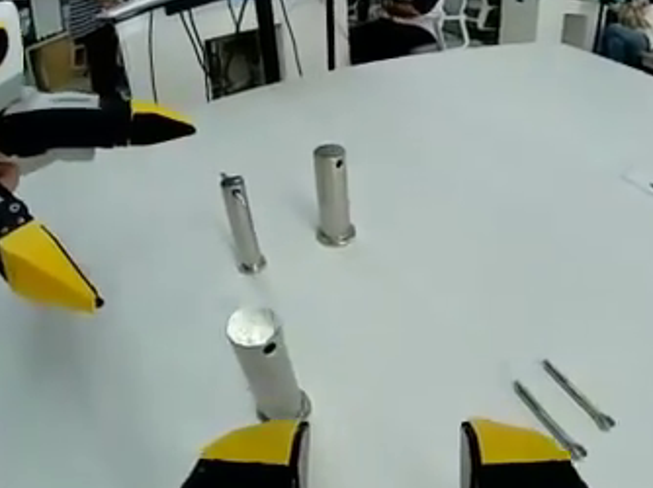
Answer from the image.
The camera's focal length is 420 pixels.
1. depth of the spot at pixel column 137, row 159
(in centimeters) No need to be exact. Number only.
41
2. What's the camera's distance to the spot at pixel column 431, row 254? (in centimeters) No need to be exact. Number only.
26
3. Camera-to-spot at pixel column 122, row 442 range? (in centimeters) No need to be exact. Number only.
17
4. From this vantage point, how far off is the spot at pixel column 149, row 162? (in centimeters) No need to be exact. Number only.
40
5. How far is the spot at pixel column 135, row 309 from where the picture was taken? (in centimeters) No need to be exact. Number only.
24
